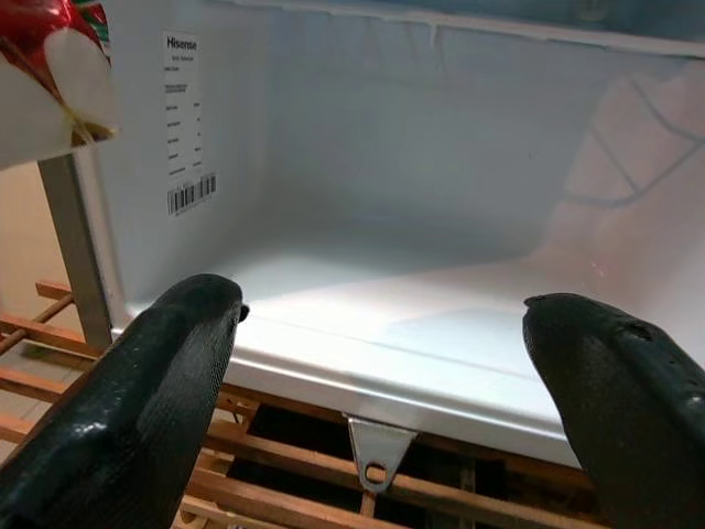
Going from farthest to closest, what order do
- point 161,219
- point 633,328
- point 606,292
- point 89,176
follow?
point 606,292 > point 161,219 > point 89,176 > point 633,328

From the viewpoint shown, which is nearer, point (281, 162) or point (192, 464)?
point (192, 464)

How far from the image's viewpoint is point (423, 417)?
246mm

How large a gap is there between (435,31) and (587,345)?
33.4cm

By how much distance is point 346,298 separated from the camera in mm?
325

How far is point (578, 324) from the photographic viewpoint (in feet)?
0.27

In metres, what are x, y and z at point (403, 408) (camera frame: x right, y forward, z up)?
(0.029, 0.248, -0.083)

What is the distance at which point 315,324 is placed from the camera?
0.964ft

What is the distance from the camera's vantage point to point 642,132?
1.090 feet

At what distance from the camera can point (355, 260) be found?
37.2 cm

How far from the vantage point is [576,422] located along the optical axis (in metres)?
0.08

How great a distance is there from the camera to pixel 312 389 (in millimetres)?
258

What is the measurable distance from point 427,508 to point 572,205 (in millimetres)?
268

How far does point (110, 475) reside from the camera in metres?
0.06

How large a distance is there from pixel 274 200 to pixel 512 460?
0.990 ft

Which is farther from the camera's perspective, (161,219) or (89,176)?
(161,219)

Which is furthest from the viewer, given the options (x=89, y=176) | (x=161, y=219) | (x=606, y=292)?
(x=606, y=292)

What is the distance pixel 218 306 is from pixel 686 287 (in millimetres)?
303

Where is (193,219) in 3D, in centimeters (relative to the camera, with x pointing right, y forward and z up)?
(-11.7, 33.2, 2.8)

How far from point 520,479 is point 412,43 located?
1.056ft

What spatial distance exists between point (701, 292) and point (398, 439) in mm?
199

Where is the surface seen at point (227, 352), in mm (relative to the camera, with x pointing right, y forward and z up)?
(-26, 95, -20)
